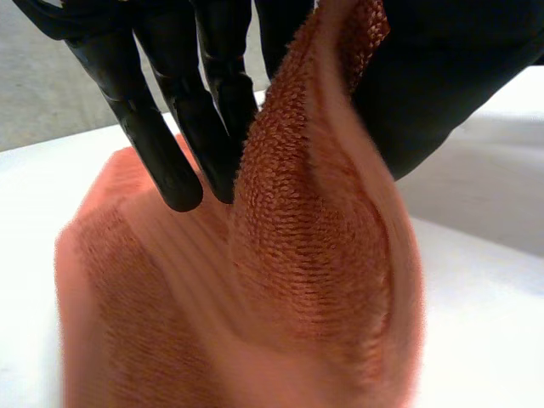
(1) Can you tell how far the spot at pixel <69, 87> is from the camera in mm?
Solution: 539 mm
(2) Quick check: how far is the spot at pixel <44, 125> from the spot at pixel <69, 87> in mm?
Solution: 72 mm
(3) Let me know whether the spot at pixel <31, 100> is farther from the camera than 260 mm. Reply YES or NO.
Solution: YES
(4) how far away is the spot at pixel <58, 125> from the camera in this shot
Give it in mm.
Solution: 545 mm
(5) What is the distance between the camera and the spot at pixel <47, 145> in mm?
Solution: 502 mm
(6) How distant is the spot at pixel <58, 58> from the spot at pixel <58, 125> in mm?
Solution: 104 mm
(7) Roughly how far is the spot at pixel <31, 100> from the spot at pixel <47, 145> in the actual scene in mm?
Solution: 80 mm
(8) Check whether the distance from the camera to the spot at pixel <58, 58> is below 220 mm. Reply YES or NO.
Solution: NO
